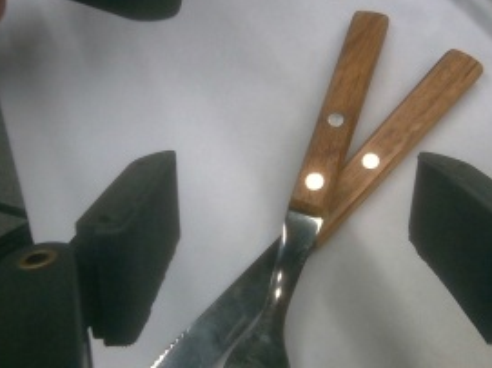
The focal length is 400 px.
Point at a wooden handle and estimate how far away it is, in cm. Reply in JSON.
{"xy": [360, 55], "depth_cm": 16.2}
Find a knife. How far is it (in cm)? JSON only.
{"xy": [207, 338], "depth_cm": 13.7}
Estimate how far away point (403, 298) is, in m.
0.137
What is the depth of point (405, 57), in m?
0.173
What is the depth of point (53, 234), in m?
0.167
